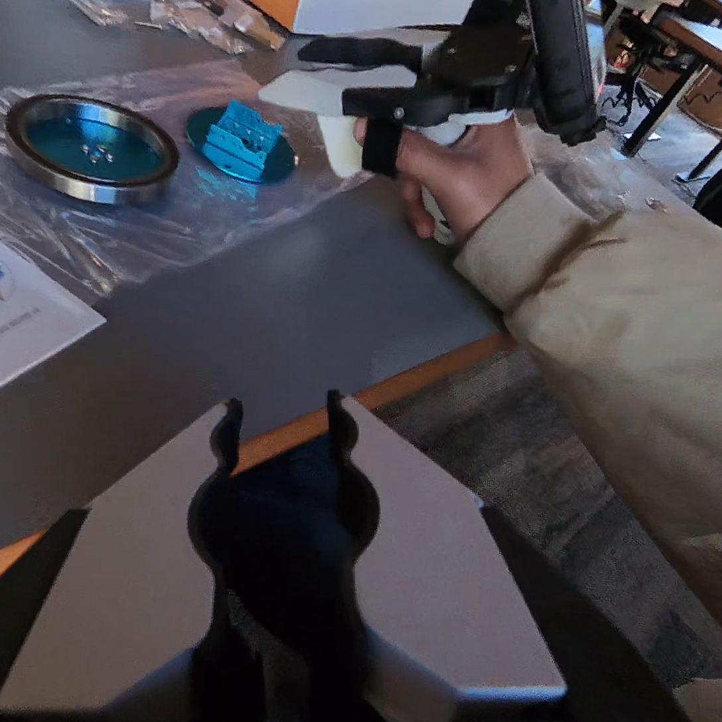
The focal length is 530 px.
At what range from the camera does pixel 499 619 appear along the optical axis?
7.2 centimetres

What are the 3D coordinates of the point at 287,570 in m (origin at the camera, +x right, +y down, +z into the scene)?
(-0.050, 0.144, 0.337)

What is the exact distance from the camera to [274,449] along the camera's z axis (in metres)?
0.252

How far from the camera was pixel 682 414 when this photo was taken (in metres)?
0.308

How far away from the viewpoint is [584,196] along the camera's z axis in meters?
0.608

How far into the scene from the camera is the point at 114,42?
1.441 ft

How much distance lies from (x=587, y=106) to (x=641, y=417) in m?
0.171

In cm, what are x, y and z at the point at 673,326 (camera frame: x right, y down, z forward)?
(16.1, -1.2, 31.3)

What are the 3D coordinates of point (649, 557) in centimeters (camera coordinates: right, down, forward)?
(74.0, 53.0, 142.6)

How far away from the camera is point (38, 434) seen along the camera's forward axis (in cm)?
19.2

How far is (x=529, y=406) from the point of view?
164.7 centimetres

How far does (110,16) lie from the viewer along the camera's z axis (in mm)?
461

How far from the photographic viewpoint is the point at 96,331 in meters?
0.239
